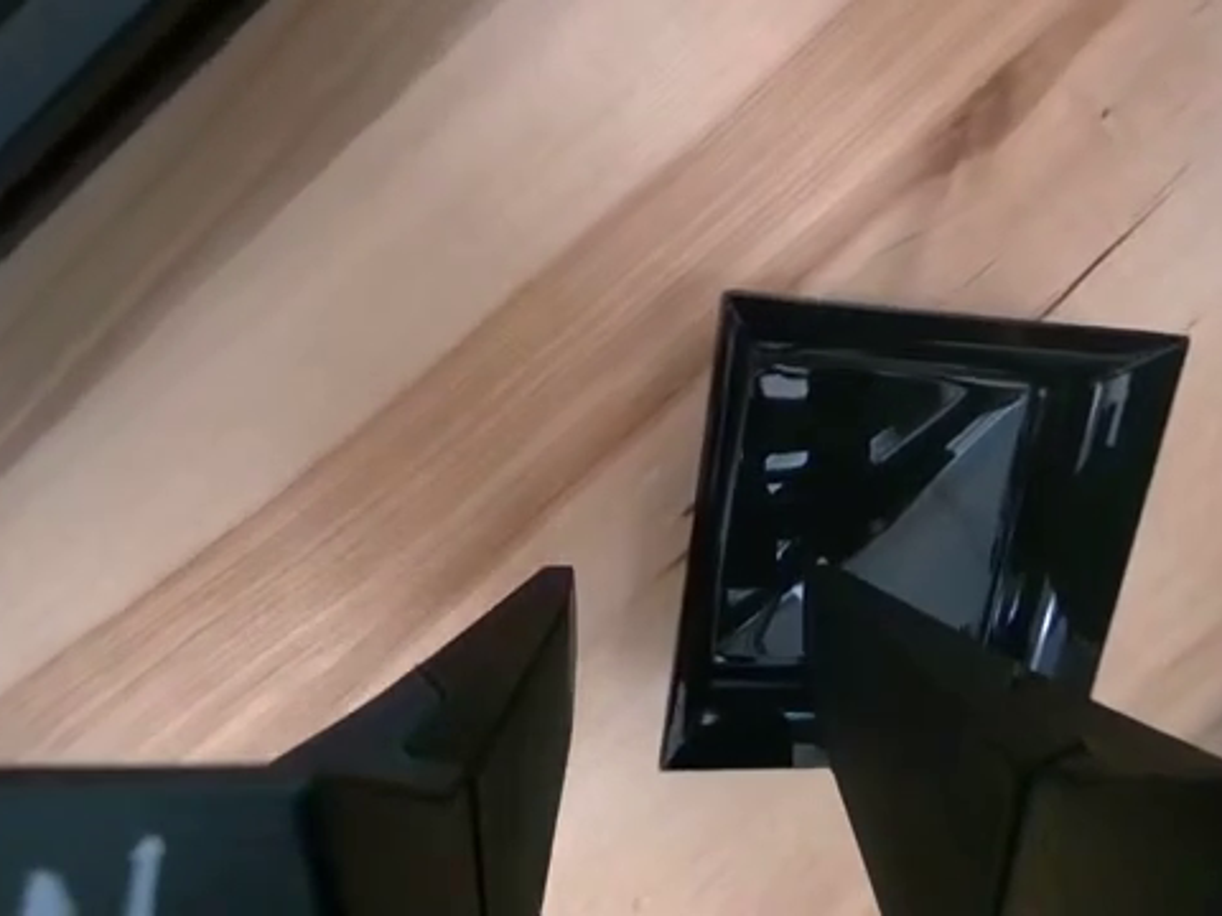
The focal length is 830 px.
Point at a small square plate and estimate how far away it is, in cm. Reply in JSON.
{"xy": [933, 441], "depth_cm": 11.4}
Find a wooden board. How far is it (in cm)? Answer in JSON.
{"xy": [304, 395], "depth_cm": 10.2}
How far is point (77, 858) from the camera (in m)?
0.04
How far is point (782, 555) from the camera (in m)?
0.12
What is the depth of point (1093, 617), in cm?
11.9
